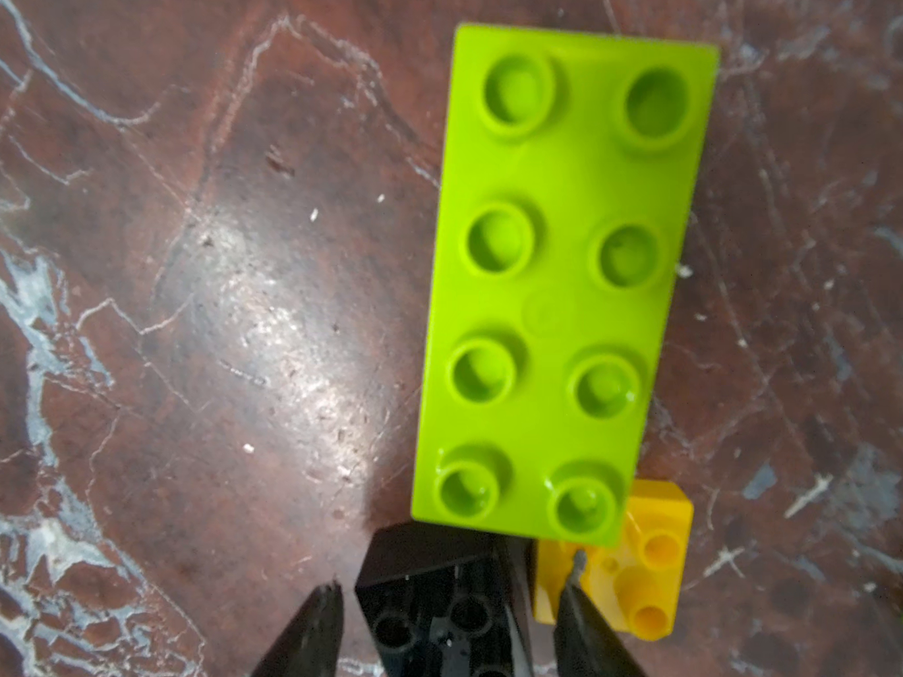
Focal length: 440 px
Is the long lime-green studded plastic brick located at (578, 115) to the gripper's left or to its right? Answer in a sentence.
Measured against the claw, the long lime-green studded plastic brick located at (578, 115) lies right.

